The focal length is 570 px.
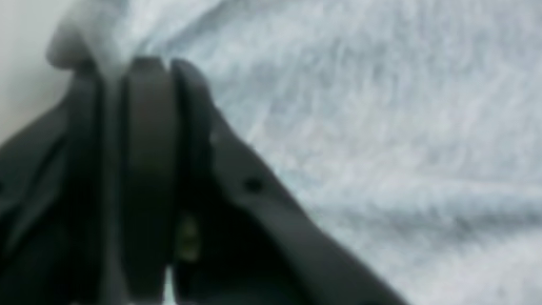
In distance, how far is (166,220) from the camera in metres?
0.093

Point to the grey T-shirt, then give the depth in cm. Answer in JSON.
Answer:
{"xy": [415, 73], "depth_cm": 15.4}

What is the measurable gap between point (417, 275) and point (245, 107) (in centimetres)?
6.1

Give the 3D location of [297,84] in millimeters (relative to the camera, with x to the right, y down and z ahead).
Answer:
(5, -16, 141)

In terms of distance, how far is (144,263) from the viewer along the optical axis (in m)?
0.094

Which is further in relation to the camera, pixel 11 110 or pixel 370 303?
pixel 11 110

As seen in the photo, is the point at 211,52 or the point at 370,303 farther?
the point at 211,52

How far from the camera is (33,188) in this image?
8.1 centimetres

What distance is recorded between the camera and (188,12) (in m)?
0.128

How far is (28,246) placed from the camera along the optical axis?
7.7 cm

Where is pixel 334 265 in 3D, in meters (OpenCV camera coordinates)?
(0.007, 0.014, 0.075)

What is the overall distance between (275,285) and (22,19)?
87mm

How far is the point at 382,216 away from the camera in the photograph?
0.495 feet

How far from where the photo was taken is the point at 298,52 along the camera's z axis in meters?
0.140

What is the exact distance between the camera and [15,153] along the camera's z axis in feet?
0.283

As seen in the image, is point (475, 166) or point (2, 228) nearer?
point (2, 228)

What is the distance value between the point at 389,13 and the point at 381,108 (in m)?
0.024

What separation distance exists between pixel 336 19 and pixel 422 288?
7.0 cm
